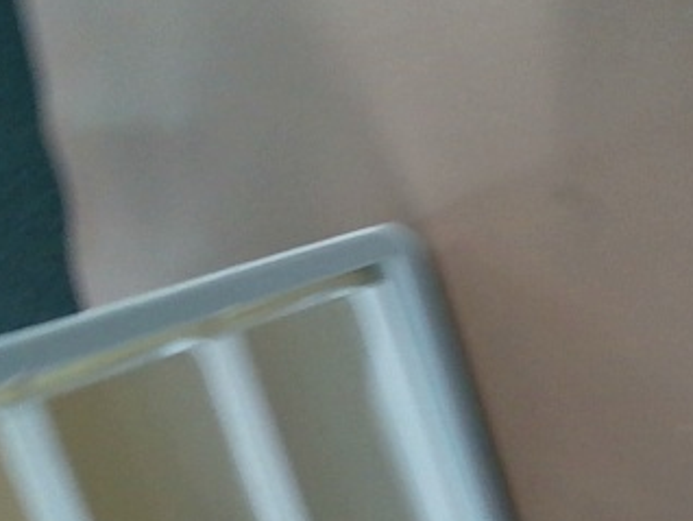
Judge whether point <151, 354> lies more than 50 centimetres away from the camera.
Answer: no
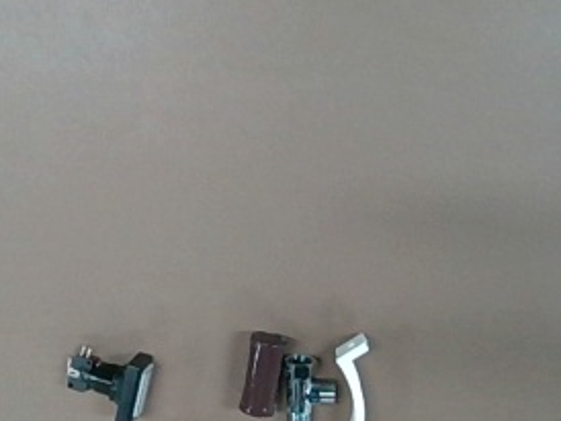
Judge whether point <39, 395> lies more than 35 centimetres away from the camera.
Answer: yes
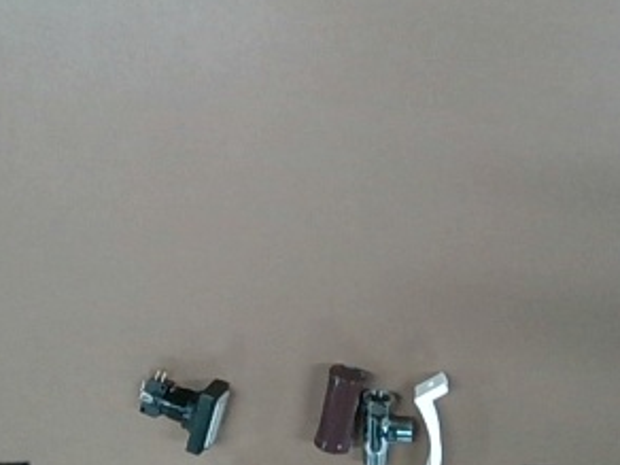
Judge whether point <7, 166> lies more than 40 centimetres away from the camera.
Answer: yes
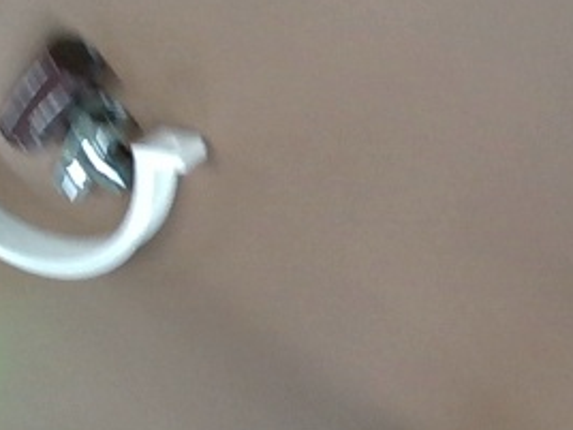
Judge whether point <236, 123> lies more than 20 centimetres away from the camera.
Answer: yes
